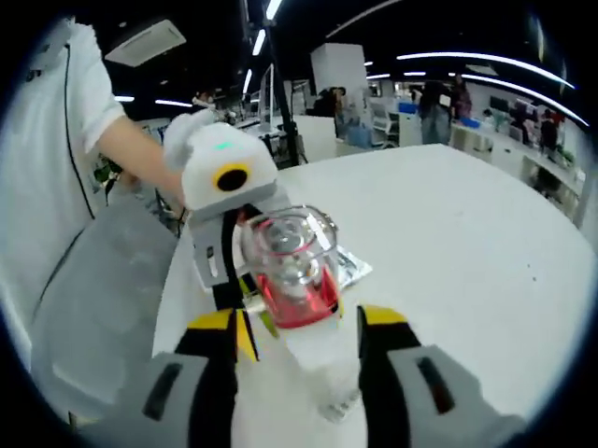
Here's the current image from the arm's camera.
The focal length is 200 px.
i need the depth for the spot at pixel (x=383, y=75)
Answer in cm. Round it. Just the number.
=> 369
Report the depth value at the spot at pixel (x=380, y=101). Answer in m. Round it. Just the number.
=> 2.64
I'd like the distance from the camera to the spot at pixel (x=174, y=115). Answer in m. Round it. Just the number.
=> 3.94
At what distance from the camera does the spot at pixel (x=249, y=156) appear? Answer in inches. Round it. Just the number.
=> 5
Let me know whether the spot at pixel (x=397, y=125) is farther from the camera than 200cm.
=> Yes.
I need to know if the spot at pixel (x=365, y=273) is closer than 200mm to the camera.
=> No.
